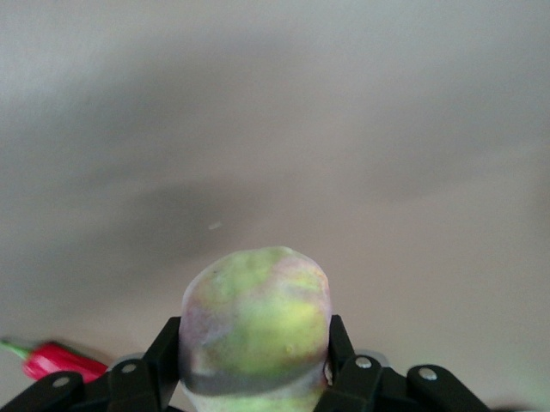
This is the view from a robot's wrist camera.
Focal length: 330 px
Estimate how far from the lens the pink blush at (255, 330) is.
Approx. 12.2 centimeters.
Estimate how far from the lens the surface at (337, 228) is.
Approx. 33.3 centimeters.
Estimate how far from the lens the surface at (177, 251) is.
Approx. 34.7 centimeters.
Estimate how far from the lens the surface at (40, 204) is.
Approx. 31.9 centimeters.
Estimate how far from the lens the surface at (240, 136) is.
Approx. 28.5 centimeters.
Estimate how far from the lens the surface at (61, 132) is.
Approx. 28.3 centimeters.
